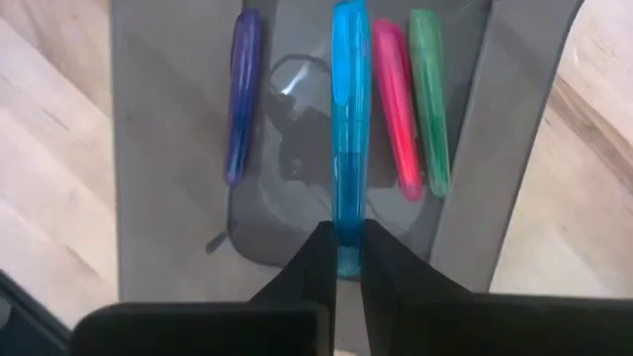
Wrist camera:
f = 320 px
Prompt: Relative to the camera, is the light-blue marker at pixel [348, 119] farther off than the spot at [100, 281]? Yes or no?
Response: no

Prompt: What's the distance to the spot at [550, 230] from the camera position?
Response: 0.171 metres

Prompt: Can you tell if the spot at [467, 191] is more than 0.08 metres away from the camera? Yes or no?
Response: yes

